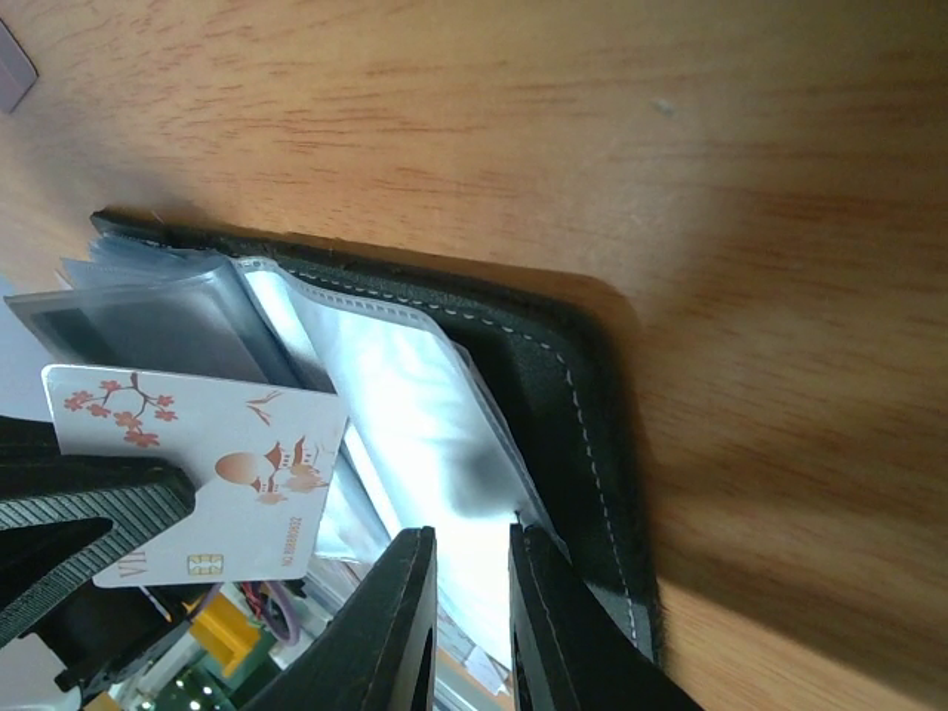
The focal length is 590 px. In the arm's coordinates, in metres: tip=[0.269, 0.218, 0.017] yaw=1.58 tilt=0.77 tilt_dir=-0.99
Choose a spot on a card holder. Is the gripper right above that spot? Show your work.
Card holder: at (544, 359)
Going straight down, the gripper lands at: (497, 530)
Gap right in the image: about 0.003 m
Gap up in the image: about 0.046 m
Image right, in the arm's axes = (cos(yaw), sin(yaw)) = (cos(1.58), sin(1.58)) = (-0.009, 1.000)
Image up, in the arm's axes = (-sin(yaw), cos(yaw)) = (-1.000, -0.009)
Move = gap right * image right + gap up * image up = 0.003 * (-0.009, 1.000) + 0.046 * (-1.000, -0.009) = (-0.046, 0.003) m
Goal = tip + move = (0.269, 0.218) + (-0.046, 0.003) = (0.223, 0.221) m
Distance to move = sqrt((-0.046)^2 + 0.003^2) = 0.046 m
Lined up (within 0.02 m)? 0.046 >= 0.02, so no
